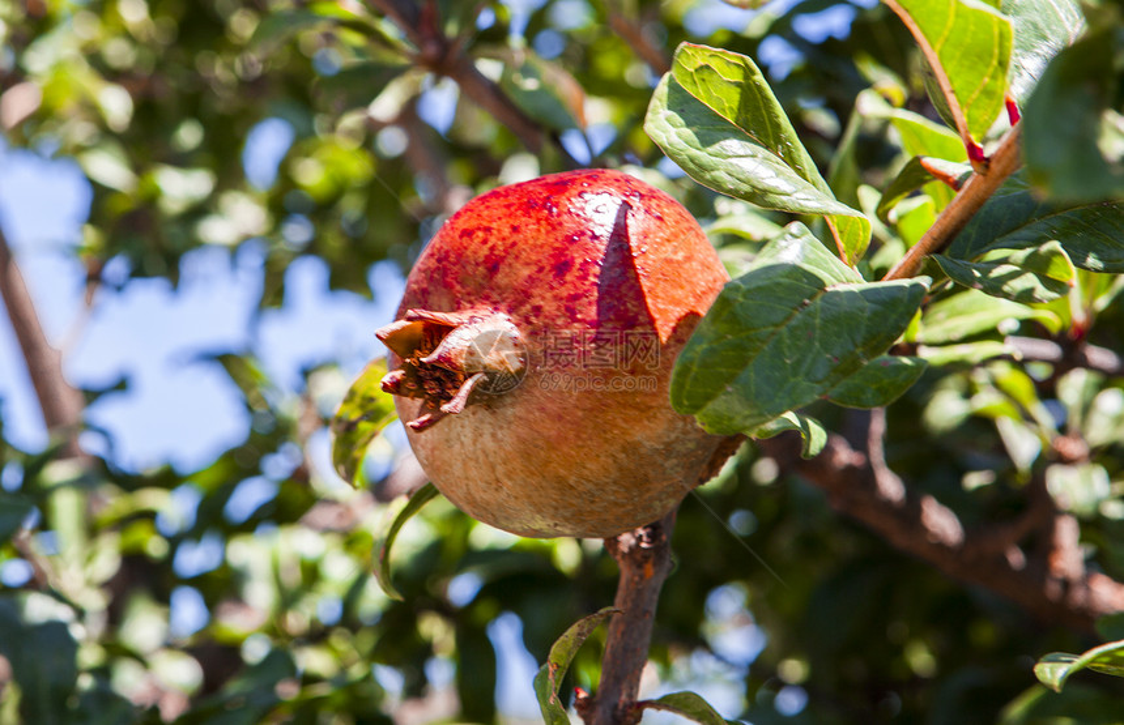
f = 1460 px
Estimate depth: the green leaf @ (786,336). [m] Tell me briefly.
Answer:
Roughly 0.300 metres.
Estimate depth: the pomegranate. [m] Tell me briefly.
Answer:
Roughly 0.324 metres.
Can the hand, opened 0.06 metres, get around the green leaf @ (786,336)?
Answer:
yes
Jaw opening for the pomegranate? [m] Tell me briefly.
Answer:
Close to 0.082 metres.
